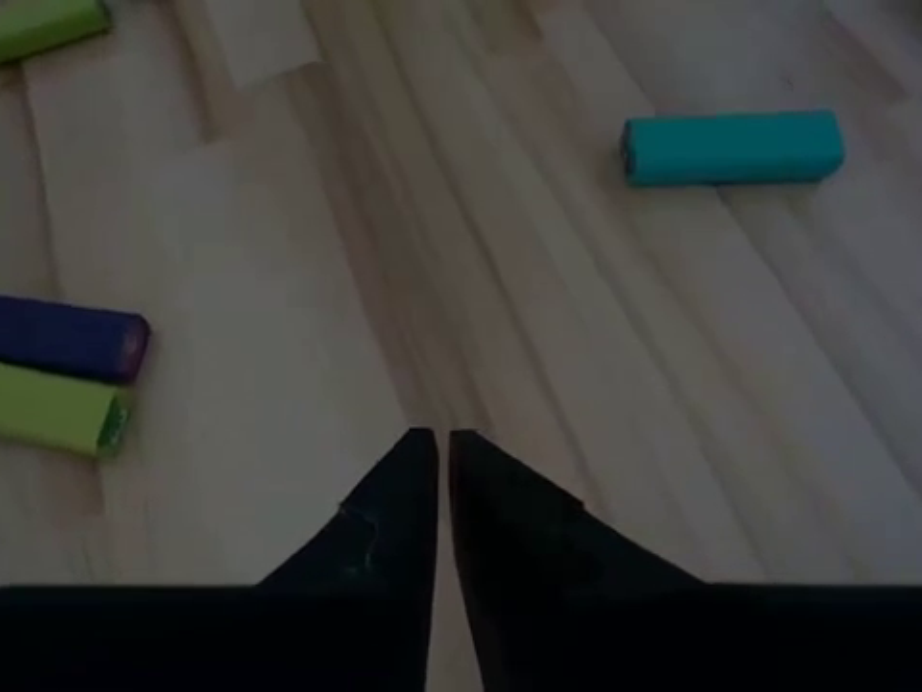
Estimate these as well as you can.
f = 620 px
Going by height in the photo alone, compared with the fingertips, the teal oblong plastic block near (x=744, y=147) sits higher.
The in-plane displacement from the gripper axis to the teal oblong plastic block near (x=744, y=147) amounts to 12.3 cm to the right and 4.6 cm up.
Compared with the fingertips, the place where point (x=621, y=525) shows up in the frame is lower.
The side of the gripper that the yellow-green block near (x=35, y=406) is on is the left.
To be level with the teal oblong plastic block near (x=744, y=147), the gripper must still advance 14.7 cm.
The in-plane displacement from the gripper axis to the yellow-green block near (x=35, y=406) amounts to 13.3 cm to the left and 3.9 cm down.
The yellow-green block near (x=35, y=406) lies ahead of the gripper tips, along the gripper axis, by 10.0 cm.
